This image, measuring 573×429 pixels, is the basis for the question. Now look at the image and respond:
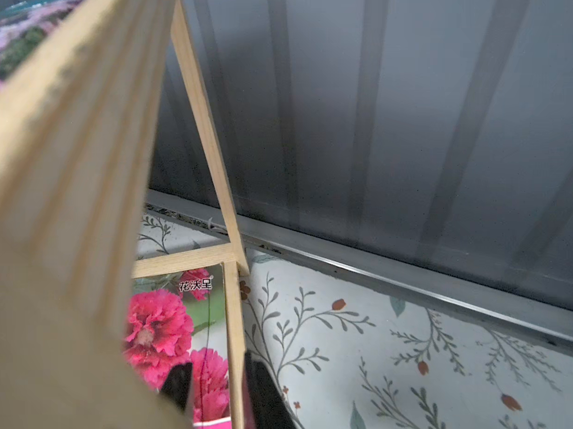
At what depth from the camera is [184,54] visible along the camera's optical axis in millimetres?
153

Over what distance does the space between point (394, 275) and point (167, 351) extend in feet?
0.62

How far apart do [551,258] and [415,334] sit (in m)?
0.11

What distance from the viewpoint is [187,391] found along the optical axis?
7.5 centimetres

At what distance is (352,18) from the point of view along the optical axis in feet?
0.66

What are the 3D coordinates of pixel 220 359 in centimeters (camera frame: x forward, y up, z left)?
(21.0, -9.0, 4.6)

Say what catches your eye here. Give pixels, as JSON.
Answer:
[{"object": "thin post", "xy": [237, 407]}]

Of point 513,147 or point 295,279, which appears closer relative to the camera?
point 513,147

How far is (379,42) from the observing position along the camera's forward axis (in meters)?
0.20

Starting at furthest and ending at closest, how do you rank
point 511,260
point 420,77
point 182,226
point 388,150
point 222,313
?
point 182,226, point 511,260, point 388,150, point 222,313, point 420,77

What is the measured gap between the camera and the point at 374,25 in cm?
19.9

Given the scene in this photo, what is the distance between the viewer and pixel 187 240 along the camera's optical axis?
0.30 m

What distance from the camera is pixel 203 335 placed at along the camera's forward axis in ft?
0.72

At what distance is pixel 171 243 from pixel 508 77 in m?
0.28

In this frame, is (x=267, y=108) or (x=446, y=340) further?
(x=267, y=108)

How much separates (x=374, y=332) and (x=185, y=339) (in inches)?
5.39

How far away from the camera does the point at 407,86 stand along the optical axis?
0.22m

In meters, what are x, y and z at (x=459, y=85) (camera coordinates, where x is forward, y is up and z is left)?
(0.208, 0.073, -0.099)
